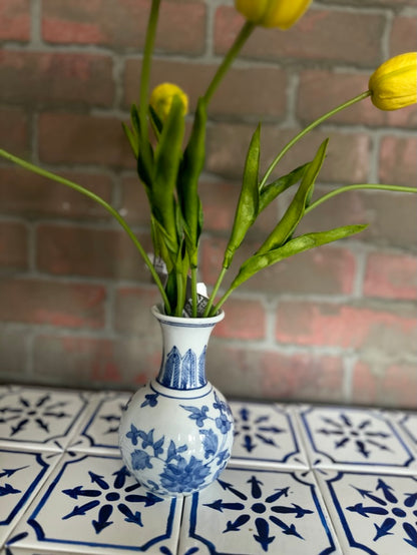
[INFO] the blue and white vase at 177,415 width estimate: 11.3 cm.
[INFO] real length of the green leaf at 192,180: 15.9 cm.
[INFO] the green stem at 309,129 width estimate: 0.5 cm.
[INFO] longest extent of the blue and white vase at 177,415: 18.7 cm.
